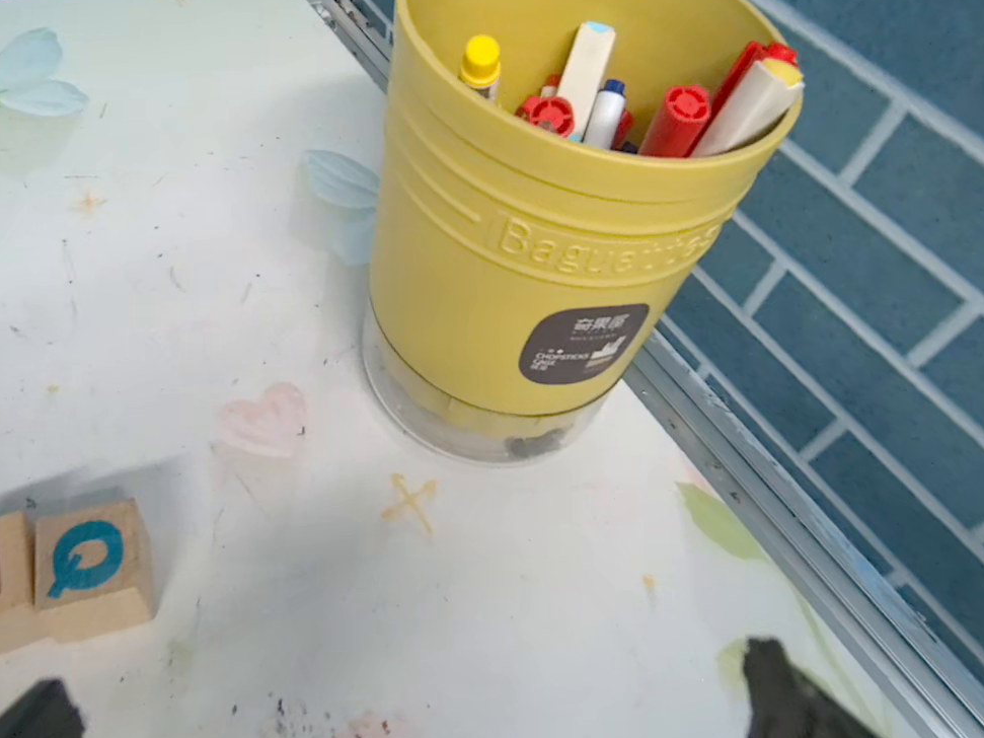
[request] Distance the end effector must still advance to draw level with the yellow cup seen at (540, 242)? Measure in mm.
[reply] approx. 109 millimetres
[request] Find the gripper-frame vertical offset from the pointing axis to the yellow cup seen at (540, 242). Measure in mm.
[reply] 19 millimetres up
